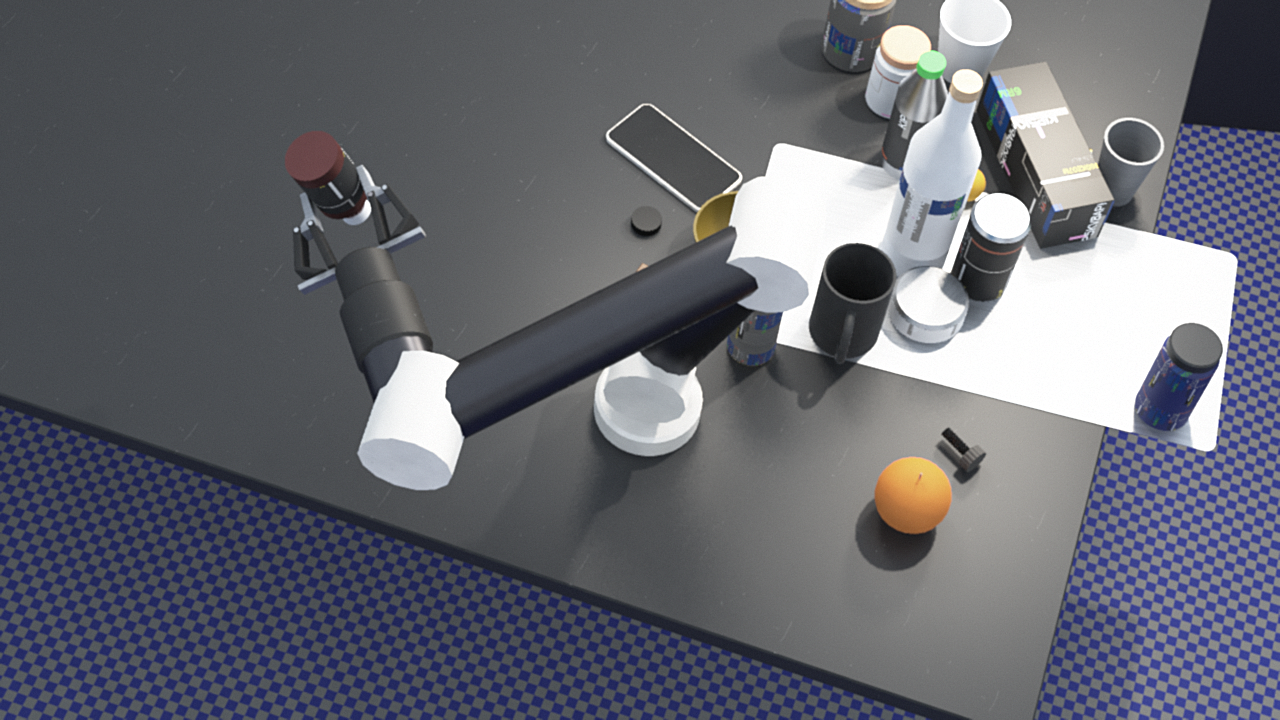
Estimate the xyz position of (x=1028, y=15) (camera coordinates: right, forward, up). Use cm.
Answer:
(47.8, 256.9, 42.4)

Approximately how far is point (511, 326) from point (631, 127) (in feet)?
1.003

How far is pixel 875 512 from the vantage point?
85.78 inches

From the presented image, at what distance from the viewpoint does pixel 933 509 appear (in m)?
2.118

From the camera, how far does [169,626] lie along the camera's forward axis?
2.756m

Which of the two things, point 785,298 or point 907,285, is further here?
point 907,285

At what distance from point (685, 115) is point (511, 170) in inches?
8.69

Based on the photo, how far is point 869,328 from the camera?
2.235 metres

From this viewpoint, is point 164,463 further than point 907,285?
Yes

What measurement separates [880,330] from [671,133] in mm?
354

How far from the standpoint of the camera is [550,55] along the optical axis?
2.479 metres

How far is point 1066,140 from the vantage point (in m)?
2.371

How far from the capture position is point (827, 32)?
8.111 feet

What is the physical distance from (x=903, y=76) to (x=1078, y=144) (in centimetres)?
21.3

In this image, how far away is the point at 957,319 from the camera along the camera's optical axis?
227.5 centimetres

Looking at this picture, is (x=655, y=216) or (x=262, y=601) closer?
(x=655, y=216)

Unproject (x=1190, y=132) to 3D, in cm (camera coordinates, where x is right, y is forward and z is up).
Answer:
(88.1, 333.9, 36.4)
